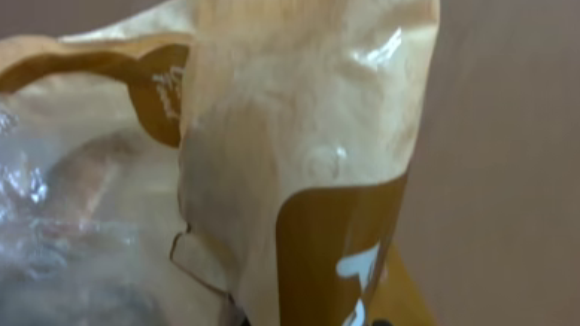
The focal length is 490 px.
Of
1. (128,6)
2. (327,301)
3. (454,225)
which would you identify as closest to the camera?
(327,301)

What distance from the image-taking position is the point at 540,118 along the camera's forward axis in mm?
232

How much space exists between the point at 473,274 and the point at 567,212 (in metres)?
0.060

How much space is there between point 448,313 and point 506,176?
3.28 inches

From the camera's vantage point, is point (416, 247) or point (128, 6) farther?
point (416, 247)

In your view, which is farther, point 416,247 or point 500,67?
point 416,247

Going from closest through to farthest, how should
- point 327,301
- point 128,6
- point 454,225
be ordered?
point 327,301
point 128,6
point 454,225

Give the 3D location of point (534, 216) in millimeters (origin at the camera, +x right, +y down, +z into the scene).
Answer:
(130, 29, 247)

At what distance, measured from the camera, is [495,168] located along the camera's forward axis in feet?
0.782

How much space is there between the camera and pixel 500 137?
23.4 cm

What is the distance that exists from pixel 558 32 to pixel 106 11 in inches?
8.05

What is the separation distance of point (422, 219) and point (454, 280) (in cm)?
4.2

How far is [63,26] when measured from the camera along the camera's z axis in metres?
0.210

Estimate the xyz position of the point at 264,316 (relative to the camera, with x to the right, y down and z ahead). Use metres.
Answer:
(-0.004, 0.024, 0.076)

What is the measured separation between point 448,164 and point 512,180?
0.037m

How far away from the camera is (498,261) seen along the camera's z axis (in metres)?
0.254

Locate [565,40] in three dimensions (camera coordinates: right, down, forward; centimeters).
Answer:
(13.2, -5.9, 22.2)

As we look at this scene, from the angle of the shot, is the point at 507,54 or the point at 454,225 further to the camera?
the point at 454,225

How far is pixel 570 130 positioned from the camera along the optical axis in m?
0.235

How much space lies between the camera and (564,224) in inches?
9.82

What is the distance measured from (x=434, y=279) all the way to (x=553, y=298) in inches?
2.89

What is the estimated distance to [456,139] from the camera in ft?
0.765

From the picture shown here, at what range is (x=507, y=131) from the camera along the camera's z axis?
0.233 metres
